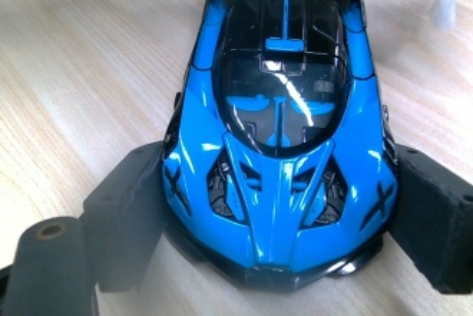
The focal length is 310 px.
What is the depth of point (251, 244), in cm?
8.1
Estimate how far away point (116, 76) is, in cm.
13.5
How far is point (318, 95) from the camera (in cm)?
9.6
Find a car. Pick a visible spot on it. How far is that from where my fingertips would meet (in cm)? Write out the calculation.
Where the fingertips would meet: pixel (267, 161), depth ≈ 11.2 cm
Car: pixel (280, 167), depth ≈ 8.7 cm
Ahead = object depth - fingertip depth = 8.7 - 11.2 = -2.5 cm
Right of the fingertips ≈ 0.1 cm
Down from the fingertips ≈ 0.0 cm
Distance = √(ahead² + right² + down²) = √((-2.5)² + 0.1² + 0.0²) = 2.5 cm
